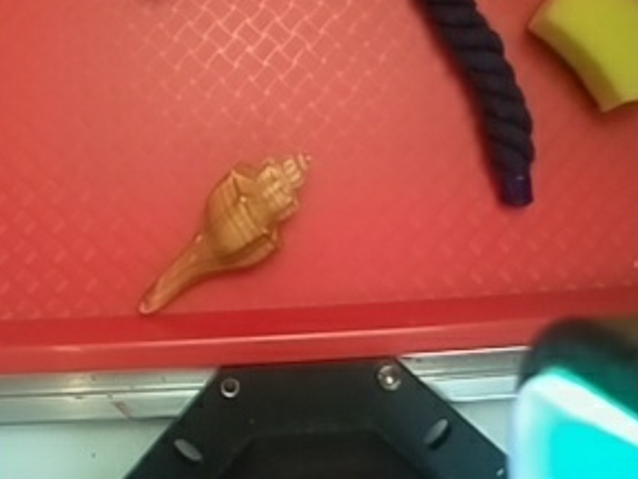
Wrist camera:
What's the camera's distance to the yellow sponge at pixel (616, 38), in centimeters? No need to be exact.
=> 28 centimetres
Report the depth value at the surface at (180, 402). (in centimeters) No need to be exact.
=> 28 centimetres
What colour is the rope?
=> The rope is a dark navy or purple colour.
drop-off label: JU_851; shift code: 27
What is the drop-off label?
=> JU_851
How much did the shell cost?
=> Can't tell from the photo.
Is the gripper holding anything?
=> No, it doesn't appear to be holding anything.
